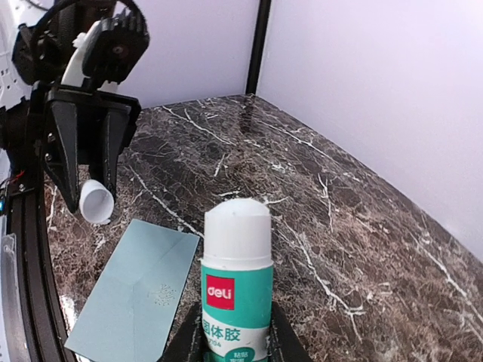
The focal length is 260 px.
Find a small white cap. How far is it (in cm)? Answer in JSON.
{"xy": [96, 203], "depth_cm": 15.1}
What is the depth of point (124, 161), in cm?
49.6
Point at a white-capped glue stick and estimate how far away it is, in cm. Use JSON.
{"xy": [237, 264], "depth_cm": 7.1}
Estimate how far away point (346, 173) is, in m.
0.575
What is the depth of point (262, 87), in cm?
91.2
